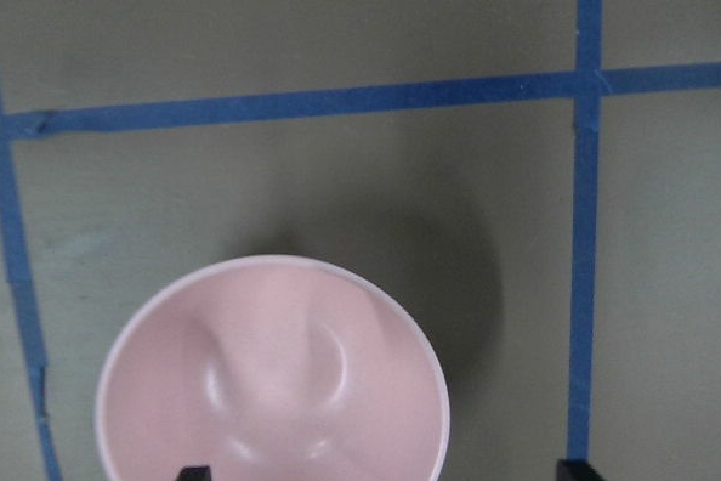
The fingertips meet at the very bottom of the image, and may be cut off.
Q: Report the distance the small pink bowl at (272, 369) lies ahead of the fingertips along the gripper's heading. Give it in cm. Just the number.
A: 7.5
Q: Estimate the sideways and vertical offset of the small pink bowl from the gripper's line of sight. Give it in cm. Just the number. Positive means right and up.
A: (-4.0, 1.0)
